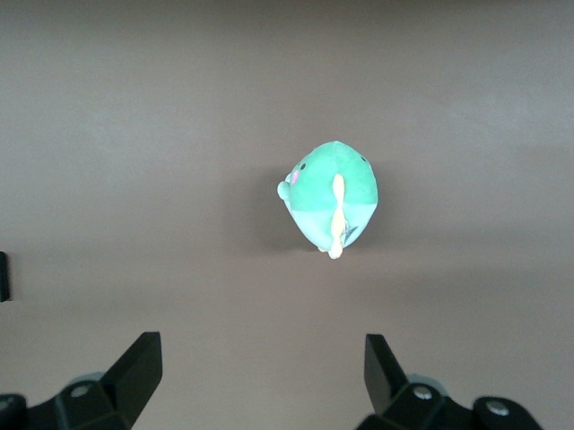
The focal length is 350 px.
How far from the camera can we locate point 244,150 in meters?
0.544

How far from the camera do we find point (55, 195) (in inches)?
22.03

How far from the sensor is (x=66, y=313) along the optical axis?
0.585 metres

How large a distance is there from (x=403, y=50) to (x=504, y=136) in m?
0.205

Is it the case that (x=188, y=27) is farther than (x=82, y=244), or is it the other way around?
(x=82, y=244)

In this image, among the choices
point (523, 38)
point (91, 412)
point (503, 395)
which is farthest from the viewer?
point (503, 395)

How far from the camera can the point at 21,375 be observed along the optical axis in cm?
60.2

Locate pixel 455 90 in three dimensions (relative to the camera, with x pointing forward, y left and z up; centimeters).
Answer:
(52.5, -25.3, 19.3)

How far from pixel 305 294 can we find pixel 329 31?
0.411 meters

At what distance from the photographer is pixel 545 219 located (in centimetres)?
54.6

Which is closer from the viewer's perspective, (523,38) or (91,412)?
(91,412)

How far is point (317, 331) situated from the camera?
1.898 ft

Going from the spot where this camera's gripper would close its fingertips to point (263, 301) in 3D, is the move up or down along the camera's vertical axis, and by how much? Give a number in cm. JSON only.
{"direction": "down", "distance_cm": 8.1}

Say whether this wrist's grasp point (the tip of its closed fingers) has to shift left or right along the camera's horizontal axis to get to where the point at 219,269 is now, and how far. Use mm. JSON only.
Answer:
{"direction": "left", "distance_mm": 104}

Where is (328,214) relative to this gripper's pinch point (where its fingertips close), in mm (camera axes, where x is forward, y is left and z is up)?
(207, -53, 62)

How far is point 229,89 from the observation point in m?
0.532

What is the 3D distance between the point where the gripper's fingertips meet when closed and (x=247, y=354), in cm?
46.1

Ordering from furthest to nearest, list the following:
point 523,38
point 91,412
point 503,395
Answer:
1. point 503,395
2. point 523,38
3. point 91,412

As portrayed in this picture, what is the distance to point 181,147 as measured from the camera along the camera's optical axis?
54.5 cm

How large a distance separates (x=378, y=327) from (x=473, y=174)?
0.290 meters

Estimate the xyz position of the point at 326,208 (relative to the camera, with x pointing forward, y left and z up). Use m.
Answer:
(0.371, -0.040, 0.009)

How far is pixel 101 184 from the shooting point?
21.87 inches

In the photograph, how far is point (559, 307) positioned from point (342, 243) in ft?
1.450

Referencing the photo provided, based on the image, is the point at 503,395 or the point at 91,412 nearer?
the point at 91,412

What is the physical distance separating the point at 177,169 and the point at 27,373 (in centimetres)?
44.9

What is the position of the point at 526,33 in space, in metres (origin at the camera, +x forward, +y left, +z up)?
(0.512, -0.353, 0.273)

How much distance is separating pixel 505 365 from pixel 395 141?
42.0 centimetres
